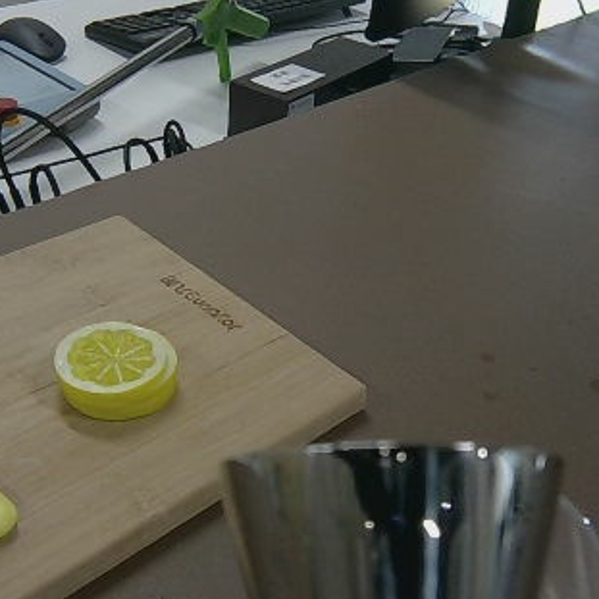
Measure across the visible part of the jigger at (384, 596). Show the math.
True size ≈ 4.5 cm
Edge pixels: (249, 596), (536, 596)
Apparent size = 536 − 249 = 287 px
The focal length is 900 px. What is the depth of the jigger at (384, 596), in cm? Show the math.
Distance from the camera = focal length × true size / apparent size = 900 × 4.5 / 287 = 14.1 cm
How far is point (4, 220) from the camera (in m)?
0.64
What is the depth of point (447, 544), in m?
0.13
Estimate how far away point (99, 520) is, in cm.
40.5
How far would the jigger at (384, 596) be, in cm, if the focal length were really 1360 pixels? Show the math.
Distance from the camera = focal length × true size / apparent size = 1360 × 4.5 / 287 = 21.3 cm
